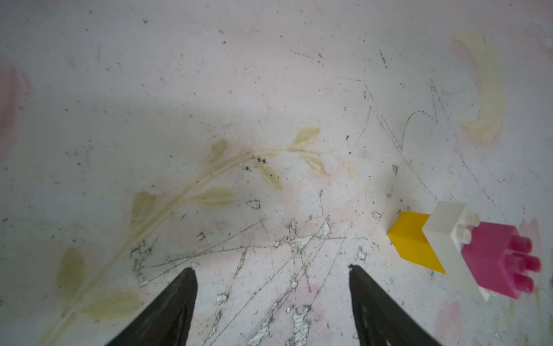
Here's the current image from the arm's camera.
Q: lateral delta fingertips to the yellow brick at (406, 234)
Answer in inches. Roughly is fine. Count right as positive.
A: 5
